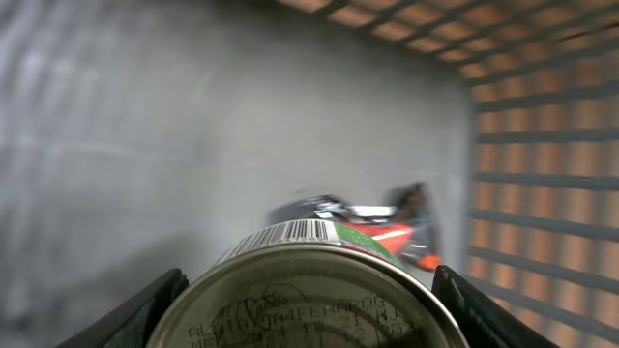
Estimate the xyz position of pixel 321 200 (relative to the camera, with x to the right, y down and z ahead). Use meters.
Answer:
(0.008, 0.018, 0.220)

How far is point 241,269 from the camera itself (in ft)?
0.228

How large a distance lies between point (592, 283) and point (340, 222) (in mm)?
192

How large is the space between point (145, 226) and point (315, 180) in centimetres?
10.8

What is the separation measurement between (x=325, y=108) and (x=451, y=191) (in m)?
0.154

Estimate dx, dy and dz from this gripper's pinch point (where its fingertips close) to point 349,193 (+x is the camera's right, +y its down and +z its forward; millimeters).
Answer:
(30, -20, 137)

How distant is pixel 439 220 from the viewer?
0.941 ft

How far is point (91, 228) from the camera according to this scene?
15.6 cm

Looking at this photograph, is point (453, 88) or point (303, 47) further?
point (453, 88)

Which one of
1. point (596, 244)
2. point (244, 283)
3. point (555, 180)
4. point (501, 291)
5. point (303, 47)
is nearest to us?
point (244, 283)

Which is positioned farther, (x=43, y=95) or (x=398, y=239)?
(x=398, y=239)

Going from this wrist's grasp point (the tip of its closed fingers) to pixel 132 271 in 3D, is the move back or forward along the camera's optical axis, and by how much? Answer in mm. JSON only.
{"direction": "forward", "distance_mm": 70}

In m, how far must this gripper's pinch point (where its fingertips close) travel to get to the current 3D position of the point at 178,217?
0.109

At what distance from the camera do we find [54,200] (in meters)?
0.149

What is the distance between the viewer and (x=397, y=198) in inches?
10.13

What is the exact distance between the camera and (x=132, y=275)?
0.166 metres

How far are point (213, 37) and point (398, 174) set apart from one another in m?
0.169

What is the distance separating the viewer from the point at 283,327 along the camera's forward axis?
72mm

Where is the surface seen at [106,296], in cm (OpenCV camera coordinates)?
(-10.5, 6.3, 16.0)

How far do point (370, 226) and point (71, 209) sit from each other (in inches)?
7.24

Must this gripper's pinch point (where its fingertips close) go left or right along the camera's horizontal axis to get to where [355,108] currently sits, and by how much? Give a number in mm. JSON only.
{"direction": "right", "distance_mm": 34}

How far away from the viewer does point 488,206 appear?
293 millimetres

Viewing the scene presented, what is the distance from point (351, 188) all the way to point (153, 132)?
13.6 centimetres

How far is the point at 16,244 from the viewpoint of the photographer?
0.470ft

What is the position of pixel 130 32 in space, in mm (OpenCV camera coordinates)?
(-92, -73, 159)

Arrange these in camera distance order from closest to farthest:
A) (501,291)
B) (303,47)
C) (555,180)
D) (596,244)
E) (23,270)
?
(23,270) → (303,47) → (596,244) → (555,180) → (501,291)

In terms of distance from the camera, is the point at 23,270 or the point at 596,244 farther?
the point at 596,244
